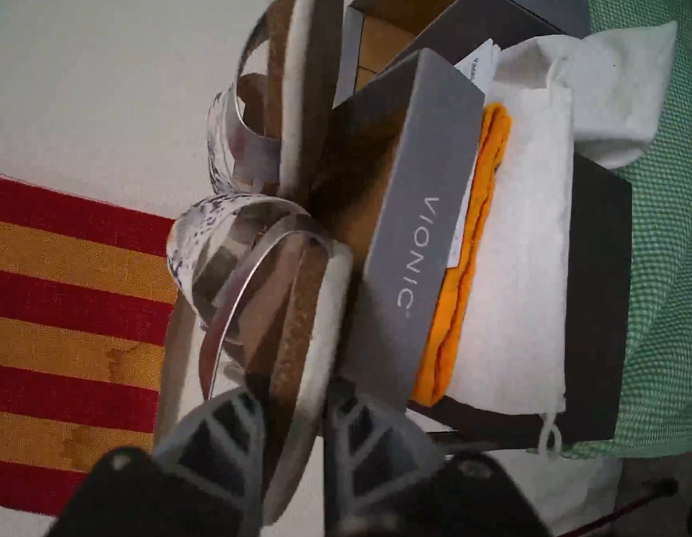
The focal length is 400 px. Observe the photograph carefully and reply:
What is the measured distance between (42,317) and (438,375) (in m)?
0.396

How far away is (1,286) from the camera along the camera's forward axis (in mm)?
342

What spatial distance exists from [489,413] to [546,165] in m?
0.126

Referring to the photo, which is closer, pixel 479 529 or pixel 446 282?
pixel 479 529

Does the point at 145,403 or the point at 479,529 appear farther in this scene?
the point at 145,403

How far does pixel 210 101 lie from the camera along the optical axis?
0.477m

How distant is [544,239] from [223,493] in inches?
7.05

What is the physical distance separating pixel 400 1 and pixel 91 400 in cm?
60.8

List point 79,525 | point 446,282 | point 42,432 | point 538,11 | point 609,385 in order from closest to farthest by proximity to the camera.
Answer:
point 79,525 → point 446,282 → point 609,385 → point 538,11 → point 42,432

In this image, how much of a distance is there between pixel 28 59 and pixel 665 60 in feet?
1.938

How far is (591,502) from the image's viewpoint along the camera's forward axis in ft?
2.305

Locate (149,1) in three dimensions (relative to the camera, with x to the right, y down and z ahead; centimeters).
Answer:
(-24.5, -34.7, 44.7)

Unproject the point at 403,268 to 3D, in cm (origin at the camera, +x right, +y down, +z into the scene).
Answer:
(2.5, 0.0, 17.1)

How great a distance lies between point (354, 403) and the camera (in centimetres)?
10.9

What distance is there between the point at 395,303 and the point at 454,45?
0.782 feet

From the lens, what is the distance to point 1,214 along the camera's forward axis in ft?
1.131

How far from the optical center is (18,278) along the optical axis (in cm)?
35.1

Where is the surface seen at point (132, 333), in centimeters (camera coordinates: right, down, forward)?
(-23.2, 7.1, 40.1)

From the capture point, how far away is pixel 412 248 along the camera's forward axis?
0.174 m

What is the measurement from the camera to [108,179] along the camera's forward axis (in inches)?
16.14

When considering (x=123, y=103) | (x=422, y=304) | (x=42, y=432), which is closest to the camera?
(x=422, y=304)

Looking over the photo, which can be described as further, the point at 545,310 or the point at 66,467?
the point at 66,467

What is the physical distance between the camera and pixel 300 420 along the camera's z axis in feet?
0.384
